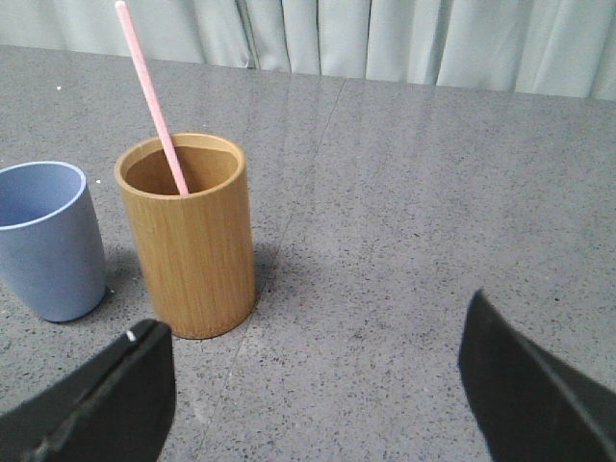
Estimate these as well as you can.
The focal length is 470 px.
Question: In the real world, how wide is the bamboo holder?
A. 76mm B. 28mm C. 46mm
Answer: A

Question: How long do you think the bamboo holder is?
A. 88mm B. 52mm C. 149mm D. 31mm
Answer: C

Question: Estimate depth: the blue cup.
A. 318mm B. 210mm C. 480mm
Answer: A

